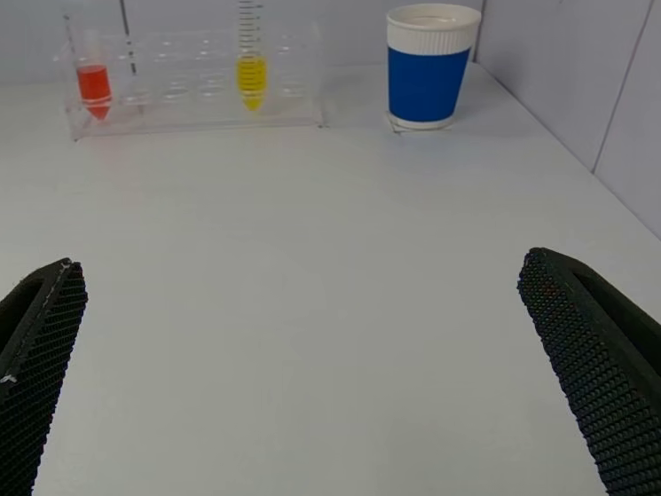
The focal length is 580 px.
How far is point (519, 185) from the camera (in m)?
0.440
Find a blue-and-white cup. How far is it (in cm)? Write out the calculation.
Position in the image: (433, 29)
Opposite edges: (389, 66), (465, 66)
Apparent span = 465 - 389 = 76 px
Actual span: about 6.3 cm
Distance = focal length * actual span / apparent span = 580 * 6.3 / 76 = 48.1 cm
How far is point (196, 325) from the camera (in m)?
0.329
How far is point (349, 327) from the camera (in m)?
0.322
